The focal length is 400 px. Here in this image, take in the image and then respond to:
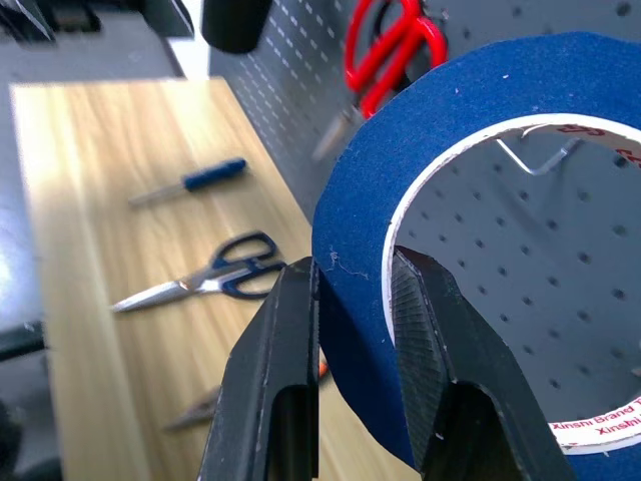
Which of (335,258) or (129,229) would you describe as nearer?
(335,258)

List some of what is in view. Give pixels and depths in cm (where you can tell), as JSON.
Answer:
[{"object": "hook", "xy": [533, 169]}, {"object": "blue tape", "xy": [361, 230], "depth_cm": 9.7}]

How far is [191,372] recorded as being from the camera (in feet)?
1.15

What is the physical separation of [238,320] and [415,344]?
0.34m

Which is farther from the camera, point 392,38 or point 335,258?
point 392,38

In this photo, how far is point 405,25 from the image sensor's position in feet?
0.86

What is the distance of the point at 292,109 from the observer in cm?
47.6

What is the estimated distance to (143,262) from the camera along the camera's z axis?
41.2cm

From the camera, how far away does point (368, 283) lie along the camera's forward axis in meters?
0.09

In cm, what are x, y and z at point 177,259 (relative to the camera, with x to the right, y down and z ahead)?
(-14.9, 2.0, 42.3)

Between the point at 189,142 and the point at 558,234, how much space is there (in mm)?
460

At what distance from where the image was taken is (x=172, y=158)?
516mm

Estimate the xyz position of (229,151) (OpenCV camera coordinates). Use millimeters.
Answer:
(-121, -122, 548)

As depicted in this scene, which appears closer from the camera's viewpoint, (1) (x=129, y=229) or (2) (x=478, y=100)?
(2) (x=478, y=100)

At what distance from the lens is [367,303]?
3.65 inches

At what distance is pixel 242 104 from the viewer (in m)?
0.61

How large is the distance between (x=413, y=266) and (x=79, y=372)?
349 millimetres

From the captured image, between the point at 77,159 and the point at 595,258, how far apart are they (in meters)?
0.53
